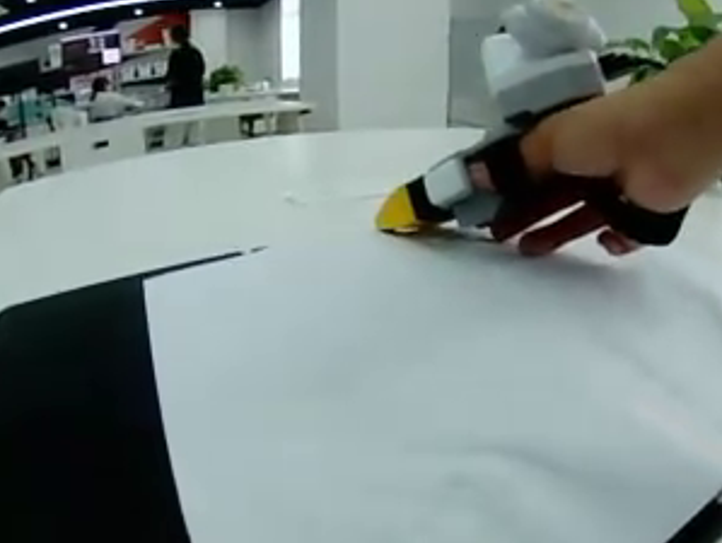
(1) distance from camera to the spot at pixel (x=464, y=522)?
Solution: 131mm
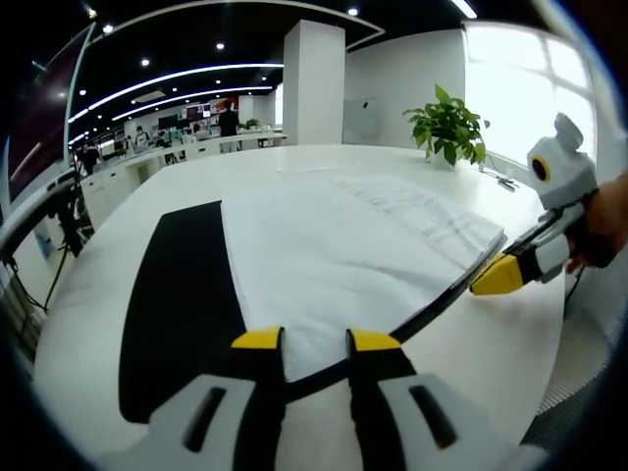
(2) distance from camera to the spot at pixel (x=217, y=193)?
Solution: 359mm
